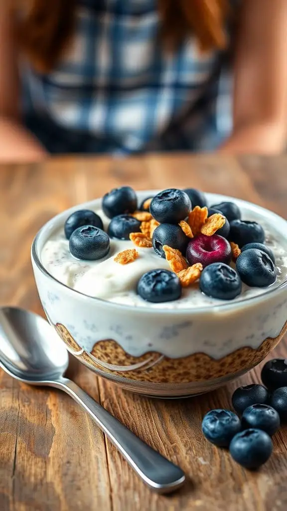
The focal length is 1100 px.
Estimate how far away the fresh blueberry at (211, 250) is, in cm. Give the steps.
Edges: (186, 250), (231, 250)
Physical size ~ 2.0 cm
Size in pixels = 231 - 186 = 45 px
Distance = focal length * physical size / size in pixels = 1100 * 2.0 / 45 = 48.9 cm
